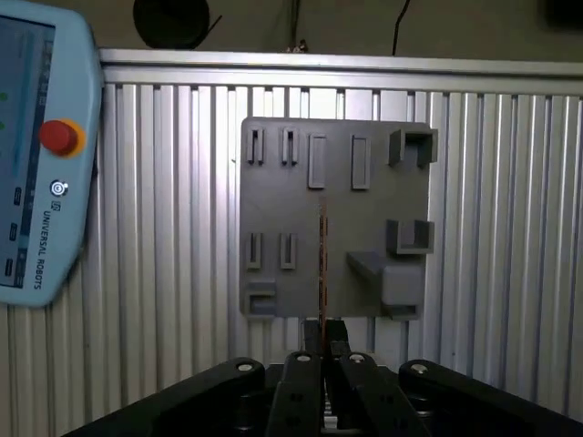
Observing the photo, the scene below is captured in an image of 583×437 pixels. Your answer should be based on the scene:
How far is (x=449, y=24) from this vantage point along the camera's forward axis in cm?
118.0

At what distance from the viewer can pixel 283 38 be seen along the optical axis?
3.820 ft

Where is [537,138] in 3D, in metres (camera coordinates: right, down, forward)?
(0.280, -0.095, 0.406)

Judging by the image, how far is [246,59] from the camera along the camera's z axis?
384 millimetres

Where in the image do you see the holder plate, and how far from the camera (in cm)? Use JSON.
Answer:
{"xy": [337, 218], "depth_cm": 39.2}

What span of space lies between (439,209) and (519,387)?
234 mm

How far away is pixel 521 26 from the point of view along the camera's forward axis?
1.188m

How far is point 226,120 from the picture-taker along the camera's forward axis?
38.8 cm

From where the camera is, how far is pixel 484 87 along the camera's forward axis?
1.314ft

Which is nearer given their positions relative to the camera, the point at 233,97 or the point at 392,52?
the point at 233,97

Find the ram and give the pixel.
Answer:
[322, 241]

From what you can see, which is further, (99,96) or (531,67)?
(531,67)

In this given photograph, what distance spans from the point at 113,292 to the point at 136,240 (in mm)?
62

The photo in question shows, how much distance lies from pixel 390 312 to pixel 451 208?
13.8cm

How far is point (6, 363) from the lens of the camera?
38.9 centimetres

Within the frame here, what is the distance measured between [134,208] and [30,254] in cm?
10.6

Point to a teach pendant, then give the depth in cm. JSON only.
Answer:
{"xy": [36, 155], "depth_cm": 35.1}

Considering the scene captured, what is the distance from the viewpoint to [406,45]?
1179 millimetres

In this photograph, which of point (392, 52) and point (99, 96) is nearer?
point (99, 96)

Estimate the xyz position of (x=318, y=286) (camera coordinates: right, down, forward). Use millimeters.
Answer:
(29, 70, 396)
